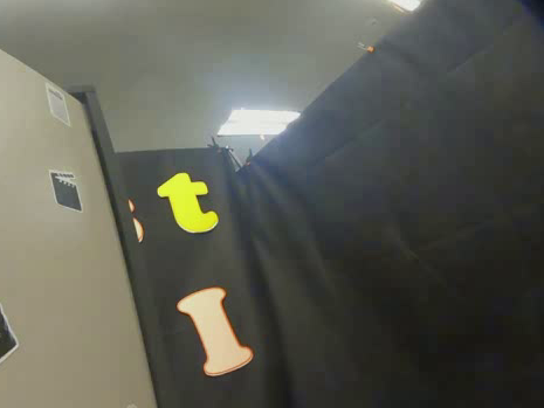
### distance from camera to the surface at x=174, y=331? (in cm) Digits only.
110.8

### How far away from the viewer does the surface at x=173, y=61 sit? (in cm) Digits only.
223.5

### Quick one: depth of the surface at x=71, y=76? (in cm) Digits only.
195.9

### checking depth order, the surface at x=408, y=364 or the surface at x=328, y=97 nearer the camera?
surface at x=408, y=364

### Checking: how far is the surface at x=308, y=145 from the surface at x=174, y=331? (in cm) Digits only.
80.9

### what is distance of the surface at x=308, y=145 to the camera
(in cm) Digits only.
125.2

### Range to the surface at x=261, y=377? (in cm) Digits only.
115.0

